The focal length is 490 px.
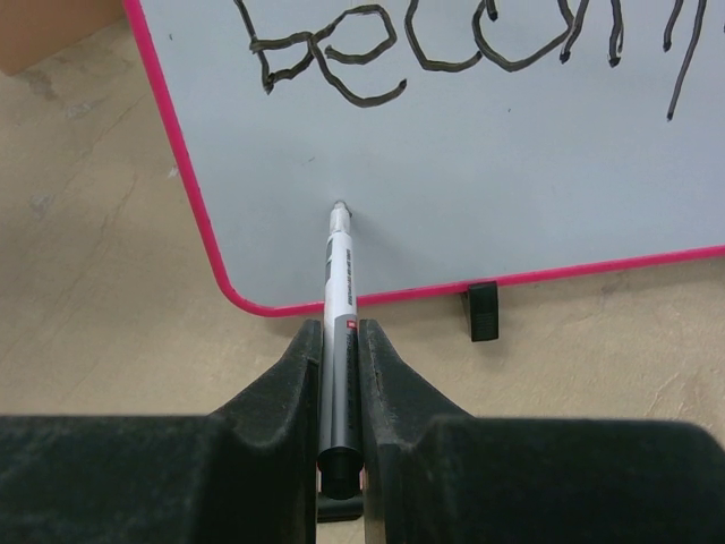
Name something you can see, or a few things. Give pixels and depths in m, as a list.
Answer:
- whiteboard [537, 193]: 0.213 m

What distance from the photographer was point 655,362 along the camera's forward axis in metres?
0.249

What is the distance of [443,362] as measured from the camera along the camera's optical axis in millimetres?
254

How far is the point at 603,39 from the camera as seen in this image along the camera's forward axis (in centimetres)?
18.0

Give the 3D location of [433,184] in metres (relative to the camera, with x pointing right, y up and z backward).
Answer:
(0.030, 0.037, -0.211)

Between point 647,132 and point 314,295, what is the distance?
0.516 ft

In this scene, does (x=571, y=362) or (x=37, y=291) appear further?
(x=37, y=291)

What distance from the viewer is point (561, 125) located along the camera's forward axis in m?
0.197

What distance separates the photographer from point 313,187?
8.25 inches

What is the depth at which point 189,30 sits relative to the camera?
172 mm

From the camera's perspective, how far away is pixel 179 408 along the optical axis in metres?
0.257

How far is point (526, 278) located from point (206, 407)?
0.574 ft

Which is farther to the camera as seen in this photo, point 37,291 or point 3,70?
point 3,70

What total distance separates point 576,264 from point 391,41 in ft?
0.439

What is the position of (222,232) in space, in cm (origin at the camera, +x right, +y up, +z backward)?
(-6.1, 1.7, -21.4)

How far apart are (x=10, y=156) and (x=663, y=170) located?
0.369 meters

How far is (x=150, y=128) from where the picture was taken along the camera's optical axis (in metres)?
0.311

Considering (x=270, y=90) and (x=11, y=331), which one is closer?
(x=270, y=90)
